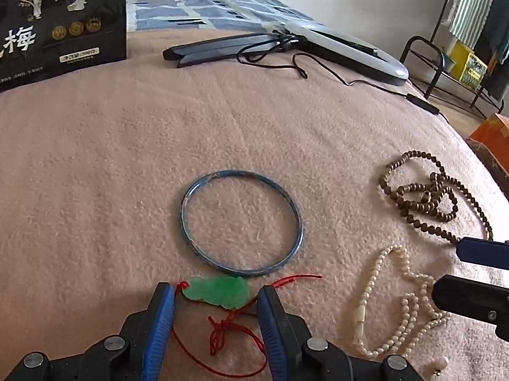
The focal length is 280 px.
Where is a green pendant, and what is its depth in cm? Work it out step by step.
Position in the image: (221, 291)
Opposite edges: (183, 293), (250, 293)
Apparent size = 250 - 183 = 67 px
True size ~ 3.1 cm
Distance from the camera = focal length * true size / apparent size = 280 * 3.1 / 67 = 13.0 cm
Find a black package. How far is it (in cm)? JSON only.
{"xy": [46, 17], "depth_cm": 18.7}
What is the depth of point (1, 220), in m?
0.130
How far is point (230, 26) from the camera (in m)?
0.419
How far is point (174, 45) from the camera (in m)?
0.292
